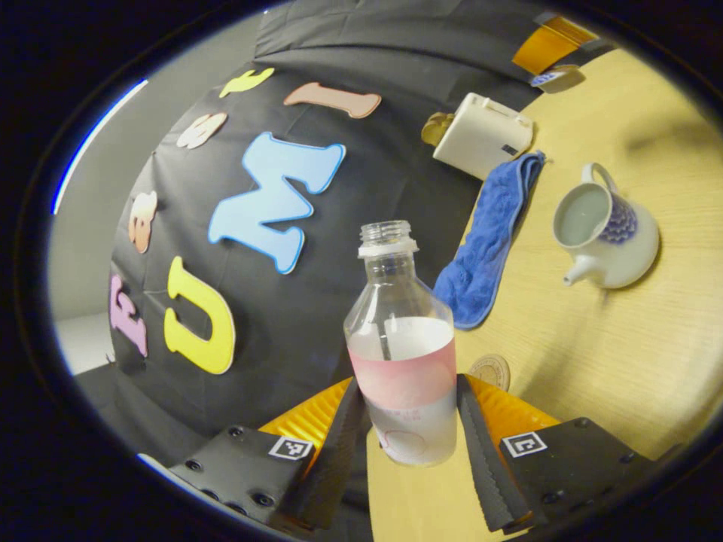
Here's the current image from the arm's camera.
Which lies at the greater depth: the blue towel at column 494, row 241 or the round brown coaster at column 490, row 371?
=> The blue towel
Can you tell how far the white toaster at column 479, row 135 is from the camera? Give it in inches. Round it.
=> 15 inches
For my depth test, please say which of the spot at column 227, row 187 and the spot at column 573, row 128 is the farther object.
=> The spot at column 227, row 187
i need the depth for the spot at column 317, row 113
Give it in inches. Round it.
=> 23 inches
Give the depth of the spot at column 348, row 302 relative to the camera. Give it in inches. Round it.
=> 22 inches
